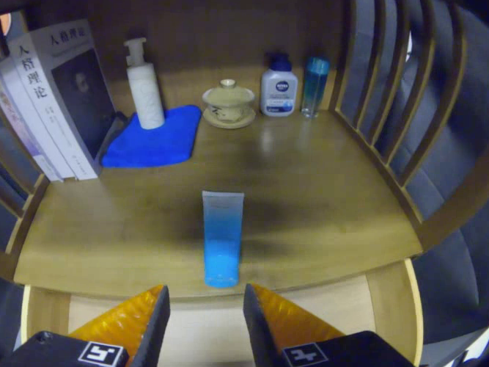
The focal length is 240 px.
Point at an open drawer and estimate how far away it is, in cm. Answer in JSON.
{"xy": [205, 338], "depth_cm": 25.2}
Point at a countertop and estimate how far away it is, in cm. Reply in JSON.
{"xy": [322, 206], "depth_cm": 24.9}
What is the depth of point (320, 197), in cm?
25.8
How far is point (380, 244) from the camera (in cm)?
20.5
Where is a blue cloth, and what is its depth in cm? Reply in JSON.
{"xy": [155, 139], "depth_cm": 34.7}
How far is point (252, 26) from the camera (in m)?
0.27
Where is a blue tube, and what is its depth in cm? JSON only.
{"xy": [223, 239], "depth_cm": 20.7}
